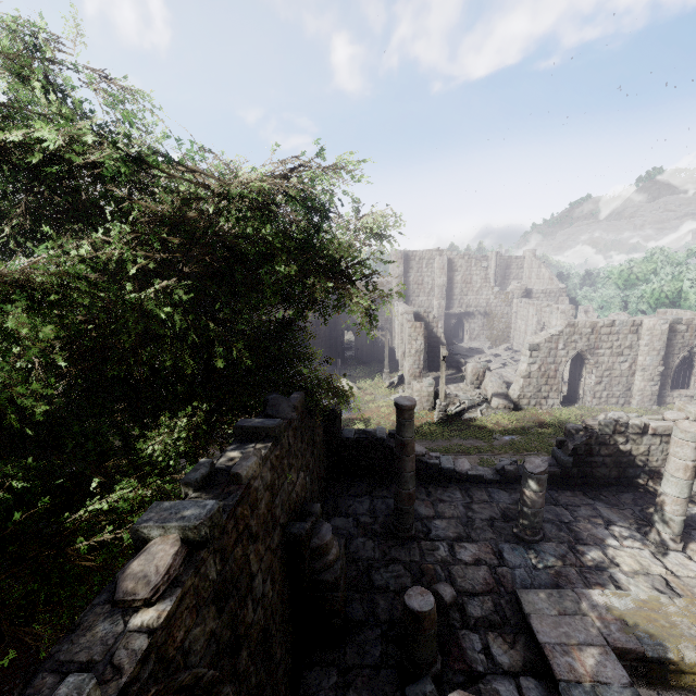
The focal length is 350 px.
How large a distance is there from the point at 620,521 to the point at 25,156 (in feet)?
51.4

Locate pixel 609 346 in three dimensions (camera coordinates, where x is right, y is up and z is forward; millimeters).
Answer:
(16840, 105, 22406)

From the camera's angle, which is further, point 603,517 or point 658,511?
point 603,517

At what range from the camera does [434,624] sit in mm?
6215

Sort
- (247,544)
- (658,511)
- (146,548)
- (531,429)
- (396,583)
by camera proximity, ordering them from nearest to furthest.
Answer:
1. (146,548)
2. (247,544)
3. (396,583)
4. (658,511)
5. (531,429)

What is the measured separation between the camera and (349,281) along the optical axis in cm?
678

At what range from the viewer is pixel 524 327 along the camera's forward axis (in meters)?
39.3

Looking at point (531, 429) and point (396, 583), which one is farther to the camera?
point (531, 429)

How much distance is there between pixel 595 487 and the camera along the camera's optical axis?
11688mm

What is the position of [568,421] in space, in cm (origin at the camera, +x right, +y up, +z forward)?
(1346, -449, 2127)

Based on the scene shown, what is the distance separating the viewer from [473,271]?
41094 mm

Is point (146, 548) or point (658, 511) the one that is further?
point (658, 511)

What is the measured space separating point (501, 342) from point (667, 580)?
36638 millimetres

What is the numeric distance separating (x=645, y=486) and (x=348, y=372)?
2740 cm

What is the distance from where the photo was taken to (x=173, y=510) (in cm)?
380

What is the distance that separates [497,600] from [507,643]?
3.14ft

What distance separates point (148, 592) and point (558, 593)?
8.47m

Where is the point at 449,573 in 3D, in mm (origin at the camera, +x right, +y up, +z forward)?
(2511, -5573, 8594)

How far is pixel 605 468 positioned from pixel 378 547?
812 centimetres

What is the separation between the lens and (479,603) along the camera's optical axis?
7.81 metres

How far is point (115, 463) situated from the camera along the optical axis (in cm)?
629

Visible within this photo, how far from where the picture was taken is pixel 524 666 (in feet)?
21.3

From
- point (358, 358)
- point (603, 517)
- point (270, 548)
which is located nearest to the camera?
point (270, 548)
